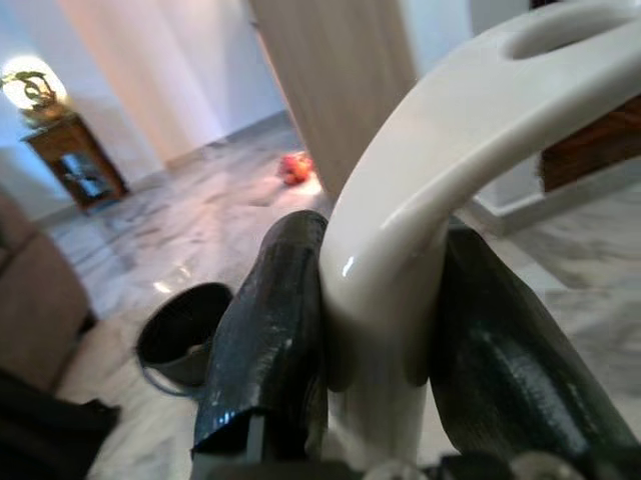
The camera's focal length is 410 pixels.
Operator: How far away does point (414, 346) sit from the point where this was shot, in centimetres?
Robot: 6.8 centimetres
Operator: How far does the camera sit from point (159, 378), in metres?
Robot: 0.986 metres
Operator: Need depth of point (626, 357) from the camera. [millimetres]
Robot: 847 millimetres
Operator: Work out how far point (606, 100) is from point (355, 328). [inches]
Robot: 2.8 inches
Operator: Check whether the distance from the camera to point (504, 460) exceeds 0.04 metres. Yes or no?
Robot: yes
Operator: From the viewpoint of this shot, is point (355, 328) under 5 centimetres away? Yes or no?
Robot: no
